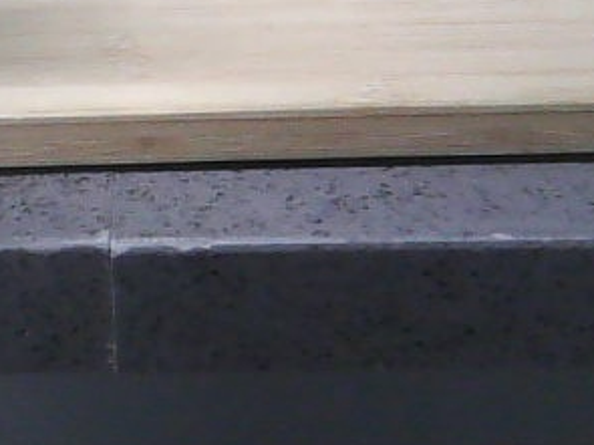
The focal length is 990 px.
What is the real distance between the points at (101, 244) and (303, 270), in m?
0.050
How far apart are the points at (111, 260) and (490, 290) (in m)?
0.095
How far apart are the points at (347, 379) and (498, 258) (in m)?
0.066
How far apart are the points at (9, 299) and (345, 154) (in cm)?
9.8
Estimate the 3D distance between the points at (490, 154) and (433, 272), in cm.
4.5
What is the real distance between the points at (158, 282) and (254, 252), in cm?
2.5
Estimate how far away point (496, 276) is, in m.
0.247
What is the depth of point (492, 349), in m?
0.255
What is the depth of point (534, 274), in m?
0.246
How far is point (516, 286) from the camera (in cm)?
24.7
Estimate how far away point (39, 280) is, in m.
0.247
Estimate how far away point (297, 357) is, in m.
0.255
